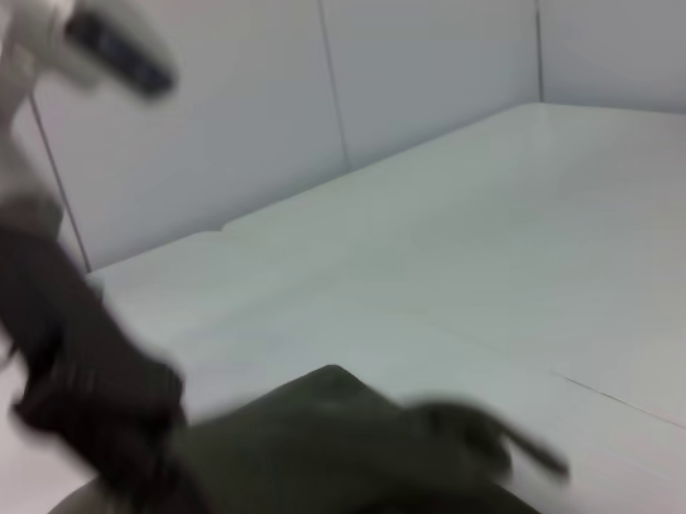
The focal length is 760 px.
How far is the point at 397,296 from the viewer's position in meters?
0.698

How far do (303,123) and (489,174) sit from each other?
0.253 meters

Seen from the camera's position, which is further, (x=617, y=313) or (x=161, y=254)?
(x=161, y=254)

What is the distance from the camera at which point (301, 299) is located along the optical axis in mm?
728

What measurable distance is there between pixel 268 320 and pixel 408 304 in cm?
13.0

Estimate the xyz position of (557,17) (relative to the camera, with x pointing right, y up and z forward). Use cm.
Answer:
(32.3, 36.1, 115.8)

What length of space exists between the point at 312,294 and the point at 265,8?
0.398 metres

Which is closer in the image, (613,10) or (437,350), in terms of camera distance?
(437,350)

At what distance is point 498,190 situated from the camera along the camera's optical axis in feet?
2.981

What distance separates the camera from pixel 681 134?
3.191 feet

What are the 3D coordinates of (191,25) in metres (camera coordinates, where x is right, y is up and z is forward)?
(-0.174, 0.266, 0.892)

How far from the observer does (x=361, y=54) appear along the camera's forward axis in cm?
103.3

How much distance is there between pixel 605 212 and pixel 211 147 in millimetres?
473

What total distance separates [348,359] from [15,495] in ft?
0.831

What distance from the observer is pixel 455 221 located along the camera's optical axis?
2.758 ft

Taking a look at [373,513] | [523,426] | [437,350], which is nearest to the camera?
[373,513]

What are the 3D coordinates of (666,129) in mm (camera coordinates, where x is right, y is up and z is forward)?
(423, 167, 1004)

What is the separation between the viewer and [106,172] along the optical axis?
89.2 cm

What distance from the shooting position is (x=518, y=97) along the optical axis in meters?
1.227

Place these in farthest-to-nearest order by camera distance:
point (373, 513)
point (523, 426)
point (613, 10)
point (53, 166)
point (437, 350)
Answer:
1. point (613, 10)
2. point (53, 166)
3. point (437, 350)
4. point (523, 426)
5. point (373, 513)

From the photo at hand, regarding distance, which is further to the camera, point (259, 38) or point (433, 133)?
point (433, 133)

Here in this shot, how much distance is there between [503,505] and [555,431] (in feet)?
0.320

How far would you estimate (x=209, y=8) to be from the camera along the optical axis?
35.32 inches
